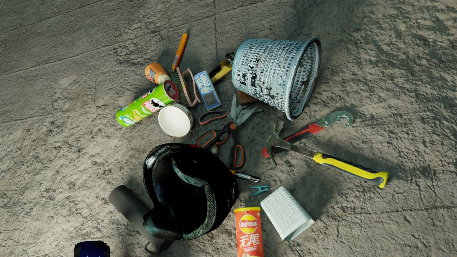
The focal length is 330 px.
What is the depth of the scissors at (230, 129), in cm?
97.8
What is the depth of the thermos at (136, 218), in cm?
99.3
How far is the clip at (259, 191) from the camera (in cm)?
92.9
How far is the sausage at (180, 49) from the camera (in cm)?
118.4
